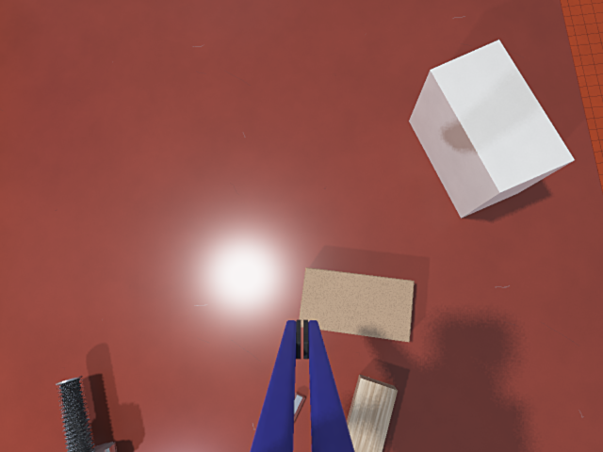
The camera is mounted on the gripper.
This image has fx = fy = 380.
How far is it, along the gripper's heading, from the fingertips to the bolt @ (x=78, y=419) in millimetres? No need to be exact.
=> Around 108 millimeters
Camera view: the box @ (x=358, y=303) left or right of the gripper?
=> Right
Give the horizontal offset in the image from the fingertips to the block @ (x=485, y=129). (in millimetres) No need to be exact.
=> 126 millimeters to the right
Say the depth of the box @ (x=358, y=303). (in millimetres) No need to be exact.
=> Around 305 millimeters
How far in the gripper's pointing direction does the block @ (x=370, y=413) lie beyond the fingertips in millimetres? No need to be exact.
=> Around 104 millimeters
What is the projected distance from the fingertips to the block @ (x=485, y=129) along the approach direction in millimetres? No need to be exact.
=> Around 113 millimeters
